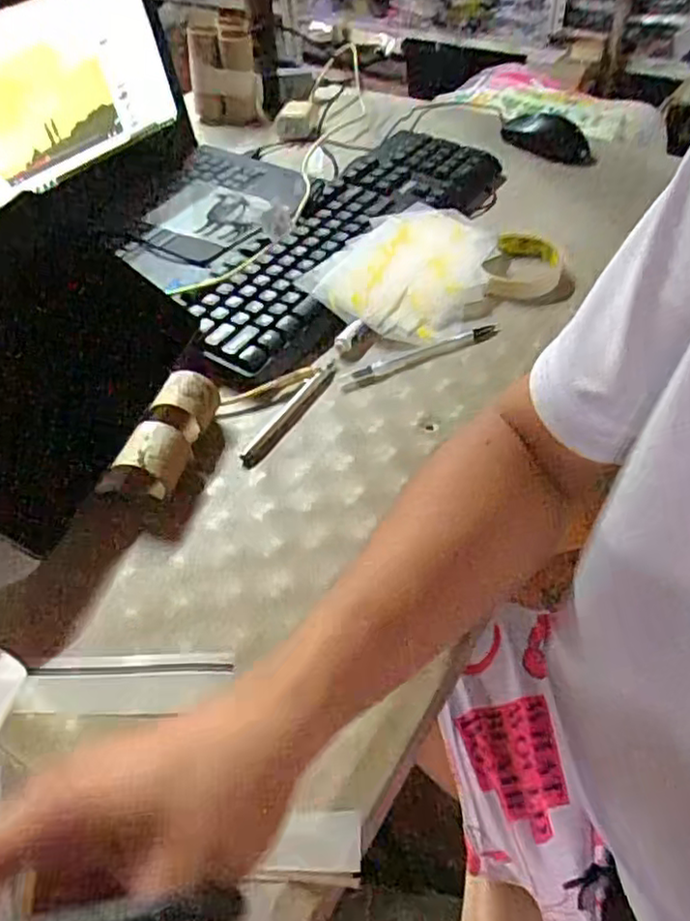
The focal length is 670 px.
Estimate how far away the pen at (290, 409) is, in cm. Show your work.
Edge pixels: (335, 364), (242, 466)
Actual size parallel to the image plane ≈ 10.9 cm
Apparent size = √((335 - 242)² + (466 - 364)²) = 138 px
Distance from the camera = focal length · actual size / apparent size = 670 · 10.9 / 138 = 52.9 cm
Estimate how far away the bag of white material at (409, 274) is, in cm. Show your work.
Edge pixels: (299, 281), (486, 281)
Actual size parallel to the image plane ≈ 17.9 cm
Apparent size = 486 - 299 = 187 px
Distance from the camera = focal length · actual size / apparent size = 670 · 17.9 / 187 = 64.1 cm
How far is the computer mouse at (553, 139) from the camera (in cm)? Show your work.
Edge pixels: (502, 123), (594, 159)
Actual size parallel to the image plane ≈ 11.9 cm
Apparent size = √((594 - 502)² + (159 - 123)²) = 99 px
Distance from the camera = focal length · actual size / apparent size = 670 · 11.9 / 99 = 80.5 cm
